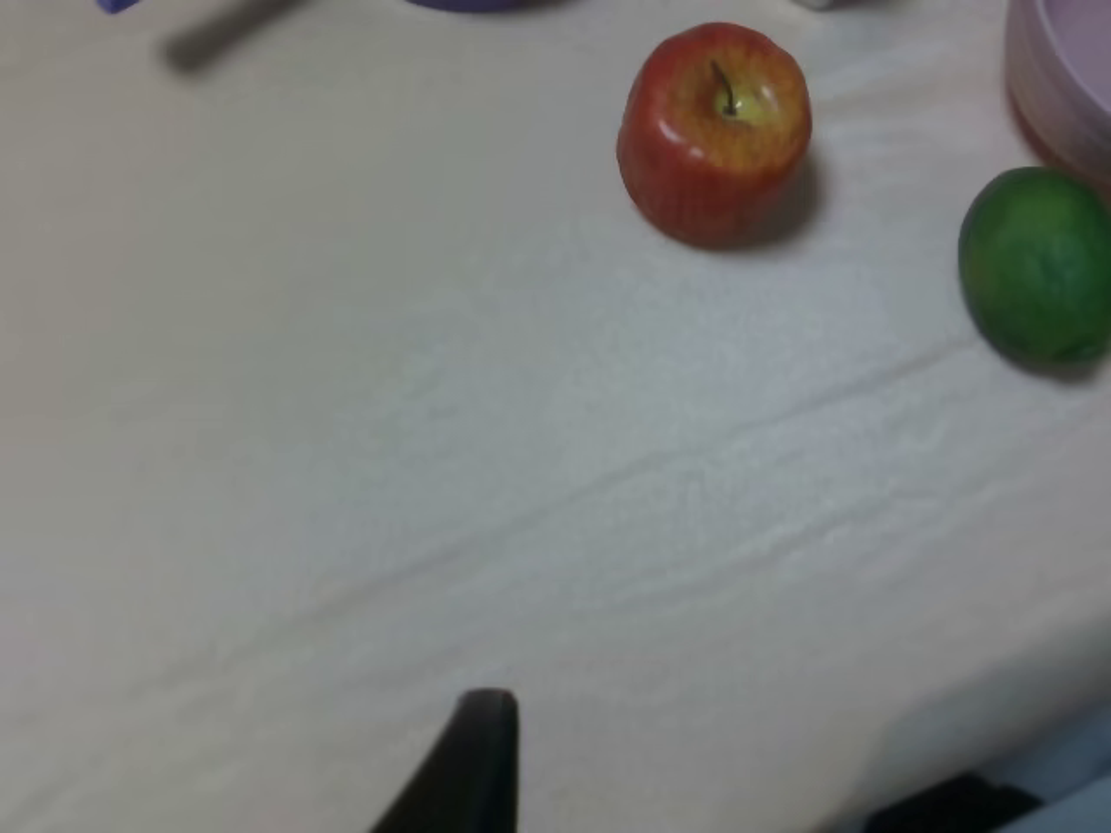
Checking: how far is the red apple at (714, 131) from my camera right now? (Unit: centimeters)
38.4
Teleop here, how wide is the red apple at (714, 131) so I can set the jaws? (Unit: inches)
2.7
